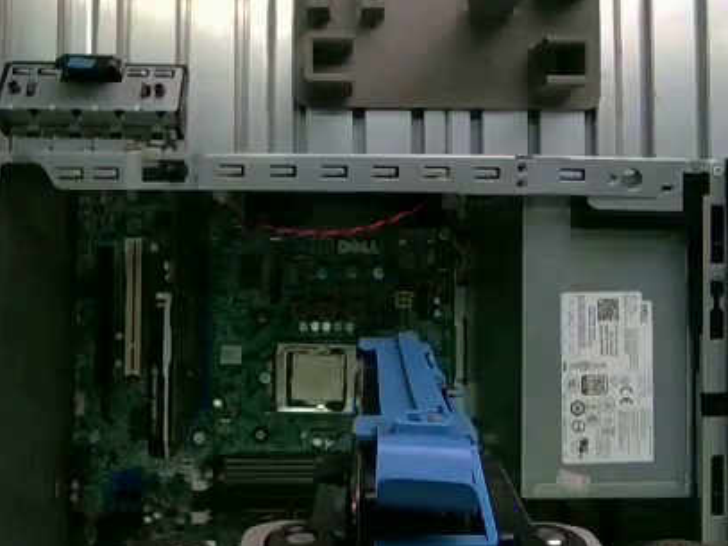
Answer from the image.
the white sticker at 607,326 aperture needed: 4.1 cm
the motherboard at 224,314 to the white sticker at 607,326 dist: 24.1 cm
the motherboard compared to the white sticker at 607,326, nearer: the white sticker
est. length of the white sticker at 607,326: 7.7 cm
